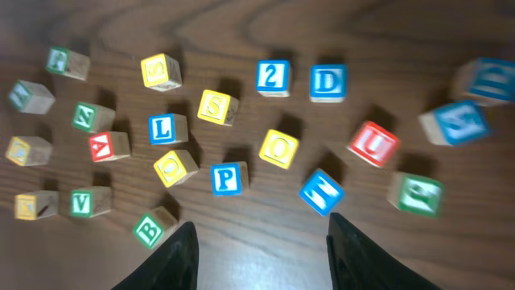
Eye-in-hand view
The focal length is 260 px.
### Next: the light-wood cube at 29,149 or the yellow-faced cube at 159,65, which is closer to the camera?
The yellow-faced cube.

